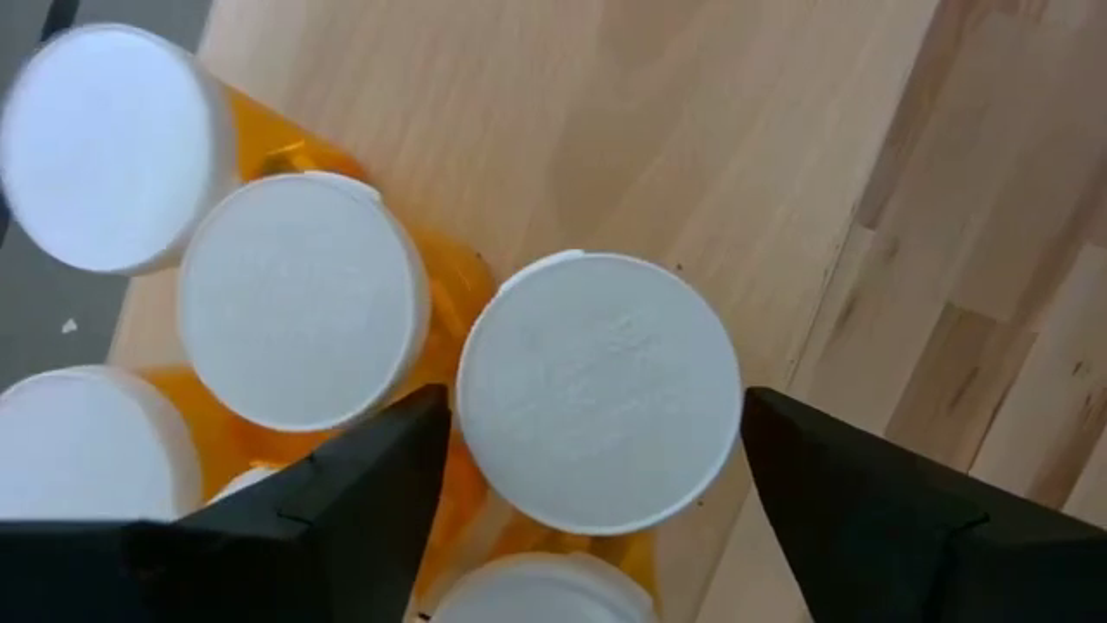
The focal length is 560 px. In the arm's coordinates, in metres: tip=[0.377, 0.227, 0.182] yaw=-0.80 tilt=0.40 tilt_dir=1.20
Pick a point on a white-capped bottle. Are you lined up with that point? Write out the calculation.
White-capped bottle: at (597, 416)
Where the gripper would land: (608, 413)
Offset right in the picture ≈ 0.000 m
Offset up in the picture ≈ 0.003 m
Picture right, in the arm's axes = (cos(yaw), sin(yaw)) = (cos(-0.80), sin(-0.80)) = (0.697, -0.717)
Picture up, in the arm's axes = (-sin(yaw), cos(yaw)) = (0.717, 0.697)
Move = offset right · picture right + offset up · picture up = 0.000 · (0.697, -0.717) + 0.003 · (0.717, 0.697) = (0.002, 0.002) m
Goal = tip + move = (0.377, 0.227) + (0.002, 0.002) = (0.379, 0.229) m
Length of the move = √(0.002² + 0.002²) = 0.003 m
Lined up (within 0.02 m)? 0.003 < 0.02, so yes
